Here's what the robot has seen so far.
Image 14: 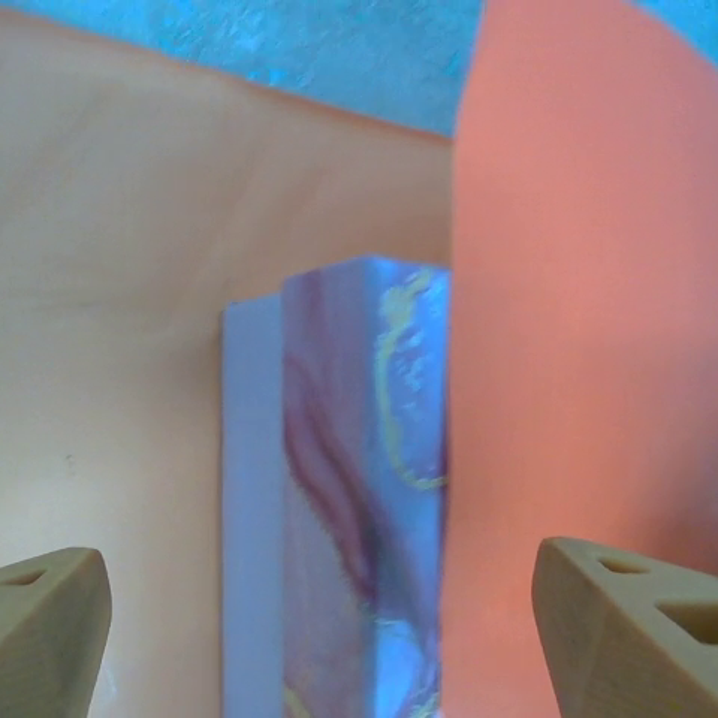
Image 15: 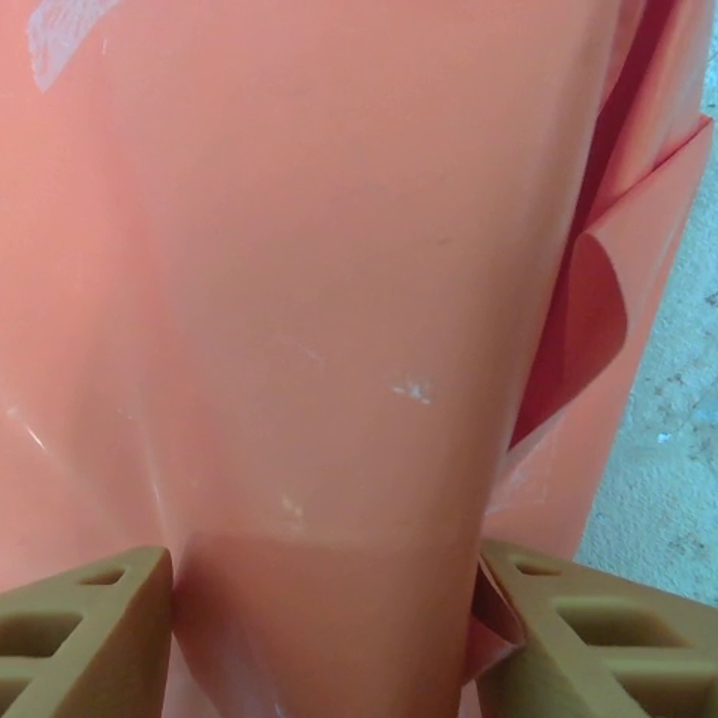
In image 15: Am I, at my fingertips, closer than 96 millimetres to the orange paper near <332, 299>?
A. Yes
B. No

A

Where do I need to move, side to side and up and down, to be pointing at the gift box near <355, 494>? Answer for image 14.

6 millimetres right, then 4 millimetres up

